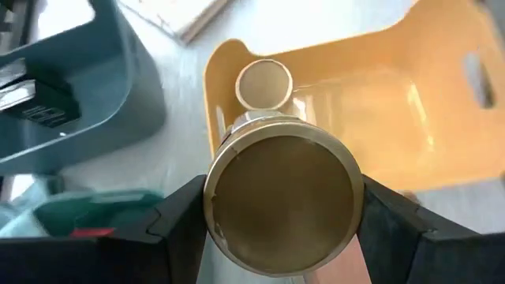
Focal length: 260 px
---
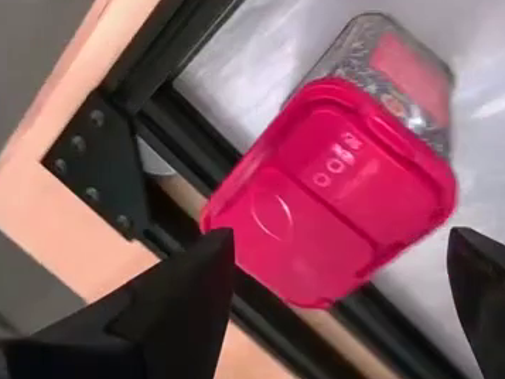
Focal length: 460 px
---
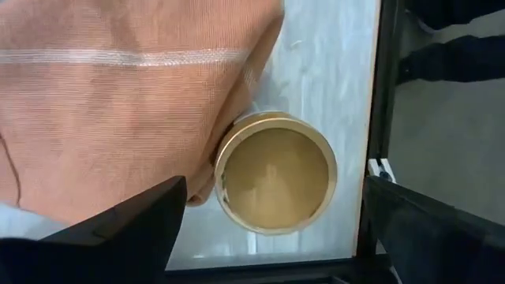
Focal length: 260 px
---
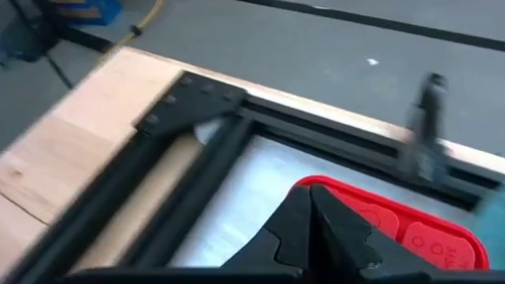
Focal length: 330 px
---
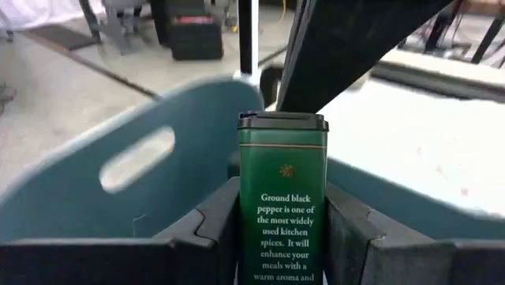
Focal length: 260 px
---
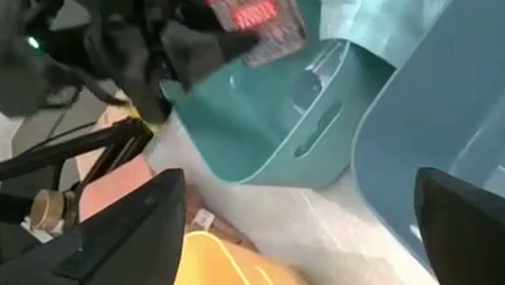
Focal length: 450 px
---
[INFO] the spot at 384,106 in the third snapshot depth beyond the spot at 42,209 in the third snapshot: 91 millimeters
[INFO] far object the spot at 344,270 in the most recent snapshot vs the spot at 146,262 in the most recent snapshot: the spot at 344,270 in the most recent snapshot
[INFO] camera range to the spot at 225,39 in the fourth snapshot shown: 1579 millimeters
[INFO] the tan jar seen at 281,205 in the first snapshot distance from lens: 93 millimeters
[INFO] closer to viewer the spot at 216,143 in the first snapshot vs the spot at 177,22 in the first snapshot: the spot at 216,143 in the first snapshot
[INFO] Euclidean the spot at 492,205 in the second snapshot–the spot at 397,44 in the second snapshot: 86 millimeters
